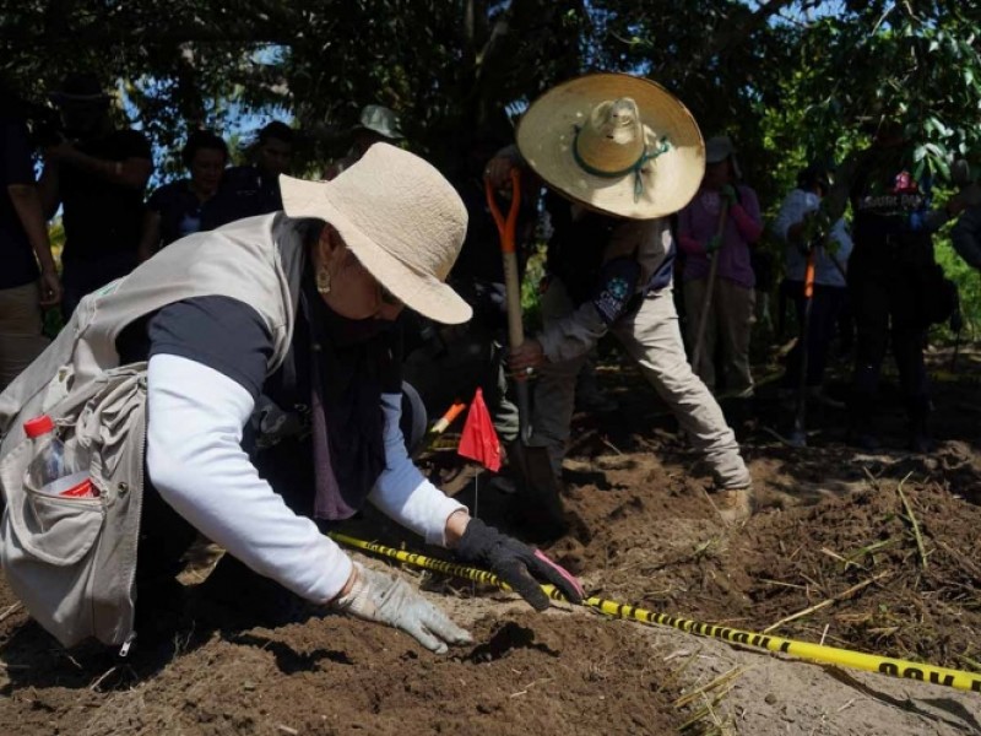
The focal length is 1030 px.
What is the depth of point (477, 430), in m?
4.160
